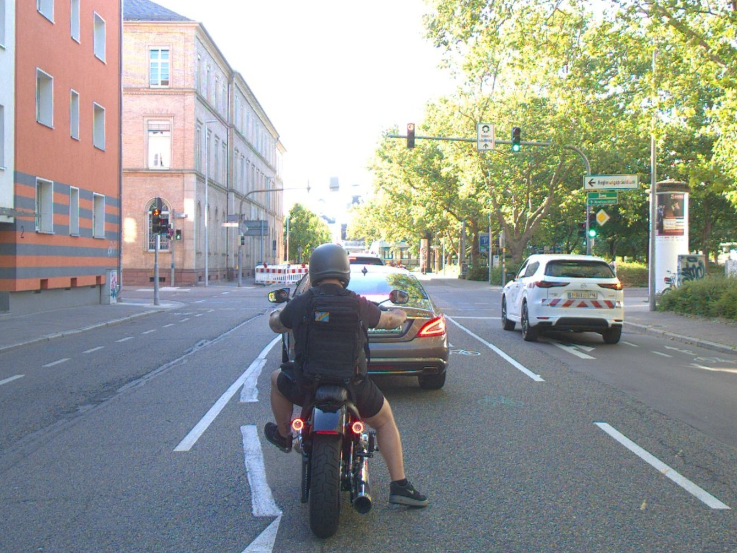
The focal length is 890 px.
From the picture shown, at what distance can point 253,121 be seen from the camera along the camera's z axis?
2862 inches

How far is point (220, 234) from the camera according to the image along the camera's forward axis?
57.2 metres

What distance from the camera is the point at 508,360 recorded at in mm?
13763

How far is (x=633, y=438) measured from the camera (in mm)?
7801

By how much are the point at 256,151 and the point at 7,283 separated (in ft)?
173

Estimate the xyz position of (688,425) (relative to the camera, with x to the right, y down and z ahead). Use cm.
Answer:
(309, 137, 858)

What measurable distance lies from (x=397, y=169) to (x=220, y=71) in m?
24.5

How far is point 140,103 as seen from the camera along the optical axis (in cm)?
4807

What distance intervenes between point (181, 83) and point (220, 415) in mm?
41534

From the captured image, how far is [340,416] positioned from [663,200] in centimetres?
2958

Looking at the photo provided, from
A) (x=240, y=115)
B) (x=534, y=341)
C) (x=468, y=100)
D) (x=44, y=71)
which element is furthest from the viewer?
(x=240, y=115)

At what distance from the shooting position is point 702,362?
14163mm

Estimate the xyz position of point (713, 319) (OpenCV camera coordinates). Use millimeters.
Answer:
(8531, 1021, 21962)

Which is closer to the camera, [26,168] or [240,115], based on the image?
[26,168]

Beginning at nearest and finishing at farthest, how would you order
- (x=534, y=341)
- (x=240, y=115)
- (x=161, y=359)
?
(x=161, y=359) → (x=534, y=341) → (x=240, y=115)

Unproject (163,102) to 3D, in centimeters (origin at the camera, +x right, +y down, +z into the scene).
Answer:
(-1109, -900, 4810)

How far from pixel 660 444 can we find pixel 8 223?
18025 millimetres

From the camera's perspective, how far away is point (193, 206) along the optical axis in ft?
158

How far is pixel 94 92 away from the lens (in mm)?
28189

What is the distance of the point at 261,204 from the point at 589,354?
66200mm

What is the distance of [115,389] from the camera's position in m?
10.9

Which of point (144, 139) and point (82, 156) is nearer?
point (82, 156)

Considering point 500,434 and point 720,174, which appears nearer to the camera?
point 500,434
